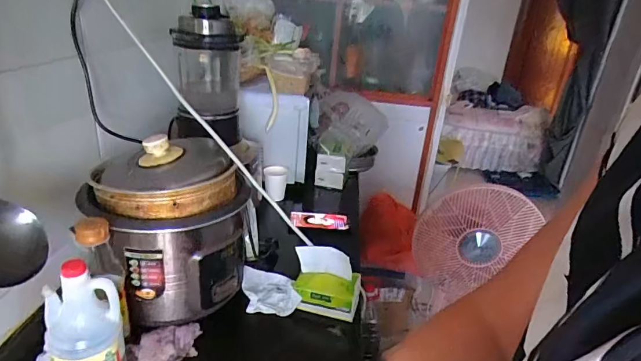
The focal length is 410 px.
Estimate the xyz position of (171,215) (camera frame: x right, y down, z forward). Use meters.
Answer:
(-0.222, 0.052, 0.616)

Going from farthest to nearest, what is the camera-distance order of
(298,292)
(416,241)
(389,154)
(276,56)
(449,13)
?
(389,154) → (449,13) → (416,241) → (276,56) → (298,292)

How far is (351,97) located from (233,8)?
47.5 cm

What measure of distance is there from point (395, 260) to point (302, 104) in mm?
764

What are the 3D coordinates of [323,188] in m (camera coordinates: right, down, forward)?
(0.010, 0.024, 1.260)

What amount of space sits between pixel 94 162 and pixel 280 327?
438 millimetres

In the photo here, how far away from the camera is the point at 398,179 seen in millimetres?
1602

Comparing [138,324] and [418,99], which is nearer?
[138,324]

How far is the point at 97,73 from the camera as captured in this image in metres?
0.85

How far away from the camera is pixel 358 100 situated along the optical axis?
53.41 inches

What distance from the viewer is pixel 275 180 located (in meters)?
1.17

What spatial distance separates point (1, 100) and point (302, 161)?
28.75 inches

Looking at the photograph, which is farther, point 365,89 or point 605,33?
point 605,33

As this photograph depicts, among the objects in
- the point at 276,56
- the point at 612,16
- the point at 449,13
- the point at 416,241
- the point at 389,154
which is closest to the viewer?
the point at 276,56

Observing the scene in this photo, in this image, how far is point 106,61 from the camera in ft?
2.71

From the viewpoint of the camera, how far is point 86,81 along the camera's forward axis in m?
0.68

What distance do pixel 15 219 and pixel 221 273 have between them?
0.990ft

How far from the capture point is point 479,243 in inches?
43.94

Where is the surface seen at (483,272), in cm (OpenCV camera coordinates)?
(45.5, 25.6, 115.3)

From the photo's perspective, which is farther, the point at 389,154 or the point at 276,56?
the point at 389,154

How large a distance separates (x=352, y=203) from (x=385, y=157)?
0.21m

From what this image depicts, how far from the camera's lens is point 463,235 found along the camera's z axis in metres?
1.12

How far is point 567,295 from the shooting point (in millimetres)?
242
